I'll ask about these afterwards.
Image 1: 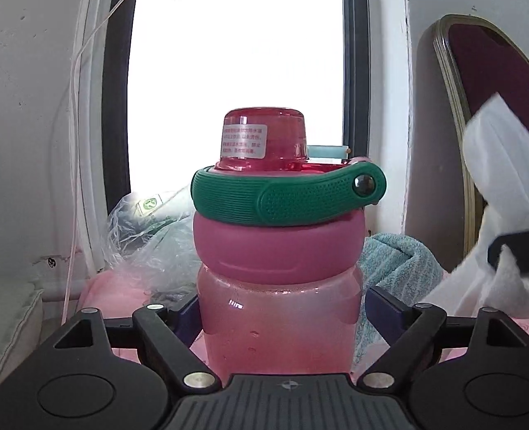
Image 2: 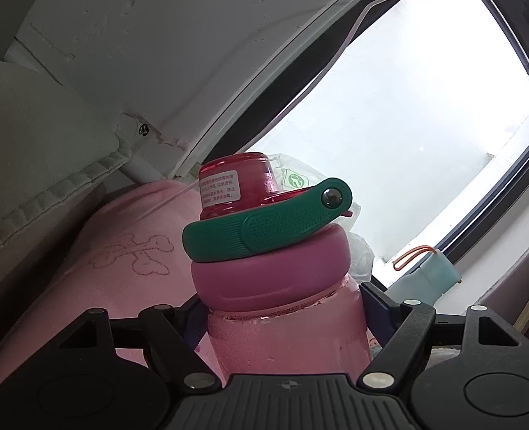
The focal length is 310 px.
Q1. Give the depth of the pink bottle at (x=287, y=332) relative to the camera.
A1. 102 mm

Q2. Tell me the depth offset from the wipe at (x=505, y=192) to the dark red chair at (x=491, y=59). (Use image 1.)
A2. 265 mm

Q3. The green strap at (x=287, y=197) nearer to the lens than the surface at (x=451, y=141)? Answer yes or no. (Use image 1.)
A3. yes

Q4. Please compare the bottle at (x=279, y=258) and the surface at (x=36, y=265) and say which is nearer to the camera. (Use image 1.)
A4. the bottle at (x=279, y=258)

